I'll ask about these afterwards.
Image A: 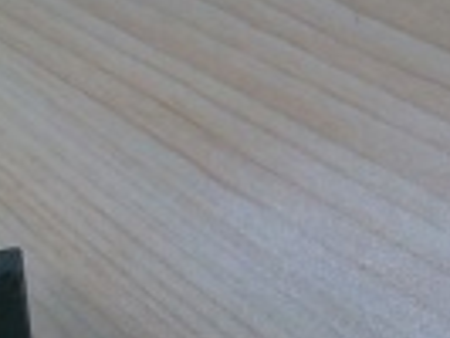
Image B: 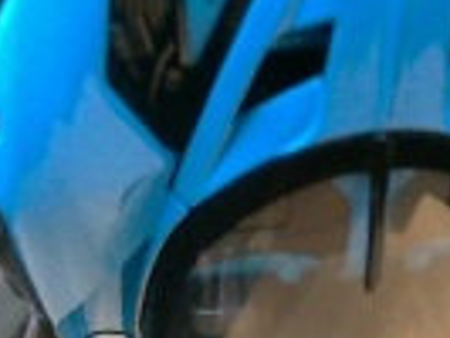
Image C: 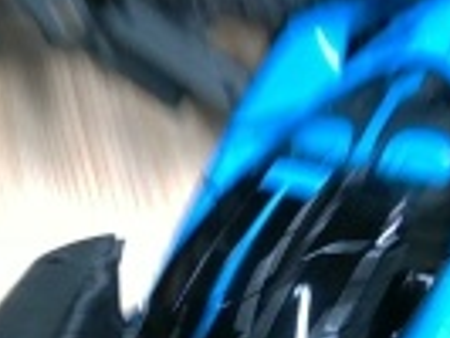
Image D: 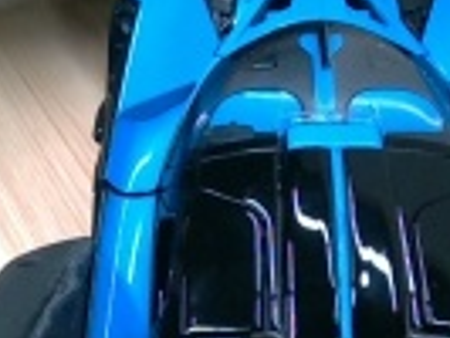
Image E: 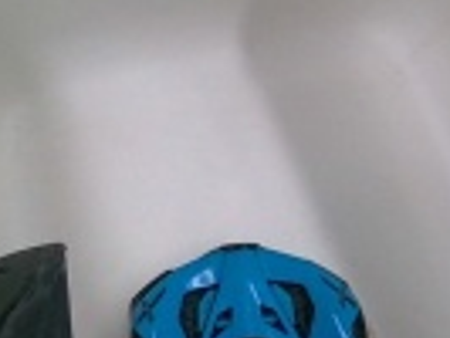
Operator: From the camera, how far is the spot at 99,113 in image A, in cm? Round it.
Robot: Close to 13 centimetres.
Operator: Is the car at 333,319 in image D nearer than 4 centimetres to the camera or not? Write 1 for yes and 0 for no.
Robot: 0
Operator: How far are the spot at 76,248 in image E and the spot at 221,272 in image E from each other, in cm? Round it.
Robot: Estimated: 5 centimetres.
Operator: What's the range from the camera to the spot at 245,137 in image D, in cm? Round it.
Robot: Depth: 9 centimetres.
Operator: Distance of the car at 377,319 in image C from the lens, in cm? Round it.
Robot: It's roughly 8 centimetres from the lens.
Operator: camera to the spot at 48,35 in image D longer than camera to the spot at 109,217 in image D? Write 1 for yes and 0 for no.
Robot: 1
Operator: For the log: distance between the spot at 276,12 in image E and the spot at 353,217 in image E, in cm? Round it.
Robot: Somewhere around 8 centimetres.
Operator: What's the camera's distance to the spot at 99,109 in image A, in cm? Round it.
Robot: Maybe 13 centimetres.
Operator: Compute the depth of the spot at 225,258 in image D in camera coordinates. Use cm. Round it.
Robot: Depth: 8 centimetres.
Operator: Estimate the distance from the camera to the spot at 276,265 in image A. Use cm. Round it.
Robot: 11 centimetres.
